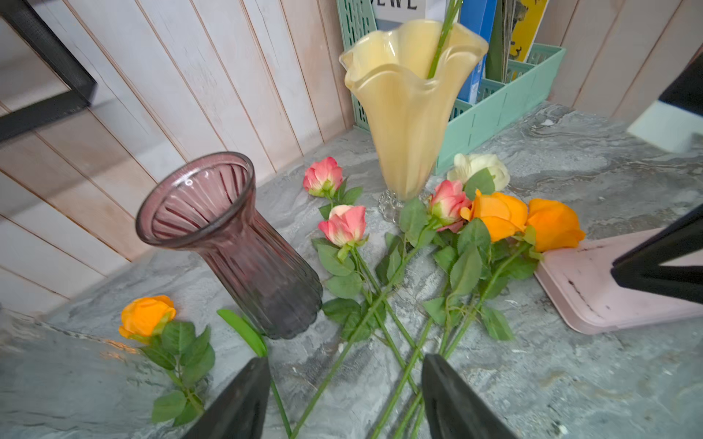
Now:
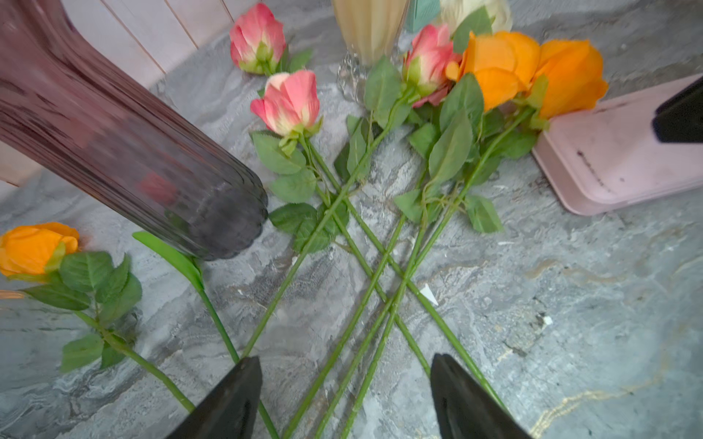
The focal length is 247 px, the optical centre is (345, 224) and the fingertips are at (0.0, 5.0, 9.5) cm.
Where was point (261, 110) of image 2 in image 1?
[325, 228]
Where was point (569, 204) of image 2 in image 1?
[569, 323]
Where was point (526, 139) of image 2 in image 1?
[528, 265]
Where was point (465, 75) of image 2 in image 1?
[475, 218]
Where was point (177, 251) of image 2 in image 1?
[252, 328]
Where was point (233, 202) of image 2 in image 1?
[302, 295]
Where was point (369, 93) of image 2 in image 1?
[403, 219]
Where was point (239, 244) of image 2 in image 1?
[299, 328]
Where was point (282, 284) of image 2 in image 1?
[331, 367]
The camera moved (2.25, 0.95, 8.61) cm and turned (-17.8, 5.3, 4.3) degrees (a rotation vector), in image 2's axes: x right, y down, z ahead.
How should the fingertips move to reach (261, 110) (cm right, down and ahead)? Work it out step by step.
Match in image 1: (325, 228)
Lens distortion: small, but non-square pixels can throw off triangulation
Estimated depth ≈ 25.9 cm
Right of the camera ≈ -8.9 cm
Down from the camera ≈ -11.2 cm
From the fingertips = (right, down, depth) − fingertips = (-8.9, -11.2, 25.9) − (0.0, 5.0, 9.5) = (-8.9, -16.2, 16.4) cm
Between the fingers? no
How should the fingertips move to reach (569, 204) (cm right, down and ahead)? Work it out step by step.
Match in image 1: (569, 323)
Lens distortion: small
Corrected for the turn = (569, 323) rotated by (17.8, -5.3, -4.3) degrees = (523, 224)
Shift in x = 523 − 569 = -46 px
Pixels from centre = 523 − 345 = 178 px
Depth = (focal length × move right − pixels from centre × move ahead) / shift = (247 × 2.25 − 178 × 8.61) / (-46) = (555.75 − 1532.58) / (-46) = -976.83 / (-46) = 21.2 cm
Right of the camera = (x − centre x) × depth / focal length = (569 − 345) × 21.2 / 247 = 19.2 cm
Down from the camera = (y − centre y) × depth / focal length = (204 − 224) × 21.2 / 247 = -1.7 cm
From the fingertips = (right, down, depth) − fingertips = (19.2, -1.7, 21.2) − (0.0, 5.0, 9.5) = (19.2, -6.7, 11.7) cm
Between the fingers? no
